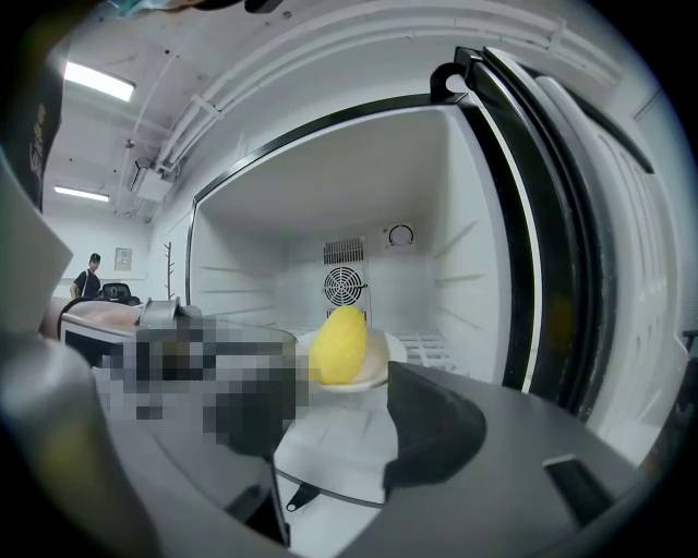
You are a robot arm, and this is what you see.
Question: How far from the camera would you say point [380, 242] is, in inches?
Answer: The depth is 12 inches.

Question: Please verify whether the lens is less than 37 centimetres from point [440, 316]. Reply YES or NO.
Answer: YES

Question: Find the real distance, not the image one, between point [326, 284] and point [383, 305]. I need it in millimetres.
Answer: Approximately 124 millimetres.

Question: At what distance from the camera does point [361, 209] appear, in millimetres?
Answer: 276 millimetres.

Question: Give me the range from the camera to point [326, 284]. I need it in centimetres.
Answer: Close to 35 centimetres.

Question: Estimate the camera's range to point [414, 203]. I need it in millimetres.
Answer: The camera is 242 millimetres from point [414, 203].

